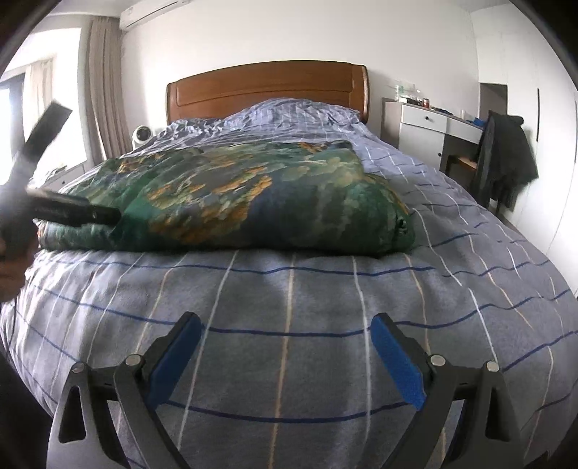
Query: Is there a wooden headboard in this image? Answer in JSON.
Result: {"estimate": true}
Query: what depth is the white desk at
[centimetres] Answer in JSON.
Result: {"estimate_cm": 116.8}
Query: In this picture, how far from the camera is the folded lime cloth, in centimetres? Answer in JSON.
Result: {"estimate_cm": null}
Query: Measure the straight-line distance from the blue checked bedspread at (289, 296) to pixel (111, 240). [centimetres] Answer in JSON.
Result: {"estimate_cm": 19.9}
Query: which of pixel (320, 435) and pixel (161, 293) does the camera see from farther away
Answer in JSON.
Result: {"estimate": "pixel (161, 293)"}
